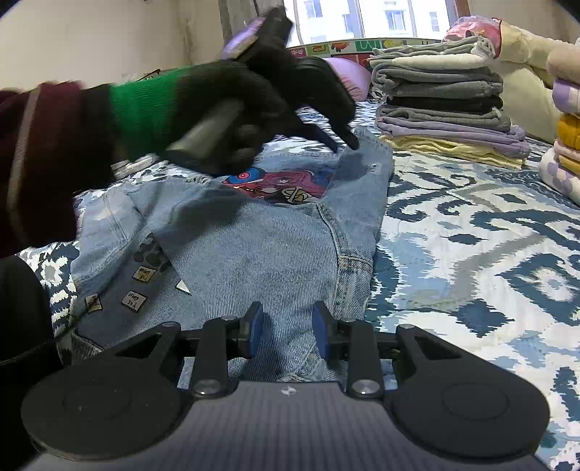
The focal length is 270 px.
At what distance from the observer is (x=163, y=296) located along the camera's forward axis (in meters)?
0.180

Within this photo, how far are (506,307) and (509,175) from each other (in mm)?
295

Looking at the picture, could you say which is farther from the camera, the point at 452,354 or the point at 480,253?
the point at 480,253

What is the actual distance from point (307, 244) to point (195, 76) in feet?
0.450

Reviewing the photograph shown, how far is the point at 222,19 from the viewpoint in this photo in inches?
57.44

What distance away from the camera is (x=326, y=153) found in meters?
0.425

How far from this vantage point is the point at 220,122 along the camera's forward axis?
16.7 centimetres

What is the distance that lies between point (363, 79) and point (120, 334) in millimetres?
1534

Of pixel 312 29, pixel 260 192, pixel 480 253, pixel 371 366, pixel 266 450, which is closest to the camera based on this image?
pixel 266 450

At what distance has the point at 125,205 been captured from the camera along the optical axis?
0.364 m

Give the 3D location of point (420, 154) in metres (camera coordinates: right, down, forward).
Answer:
(0.220, -0.148, 0.387)

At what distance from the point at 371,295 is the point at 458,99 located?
401 millimetres

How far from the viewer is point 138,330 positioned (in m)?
0.157

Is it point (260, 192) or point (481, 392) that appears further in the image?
point (260, 192)

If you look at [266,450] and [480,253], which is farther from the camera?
[480,253]

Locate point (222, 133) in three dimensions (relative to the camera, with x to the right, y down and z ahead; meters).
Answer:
(-0.043, -0.076, 0.170)

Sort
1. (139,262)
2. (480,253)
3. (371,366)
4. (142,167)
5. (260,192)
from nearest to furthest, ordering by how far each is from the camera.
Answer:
1. (371,366)
2. (480,253)
3. (139,262)
4. (260,192)
5. (142,167)

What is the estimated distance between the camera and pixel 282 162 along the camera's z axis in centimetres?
39.2

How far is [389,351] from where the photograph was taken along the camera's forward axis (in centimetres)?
8.2

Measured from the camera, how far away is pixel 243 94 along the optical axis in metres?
0.171

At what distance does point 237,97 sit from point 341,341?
0.562ft

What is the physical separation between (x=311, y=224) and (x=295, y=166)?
0.208 metres

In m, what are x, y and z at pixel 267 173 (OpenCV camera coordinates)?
(-0.026, -0.098, 0.361)
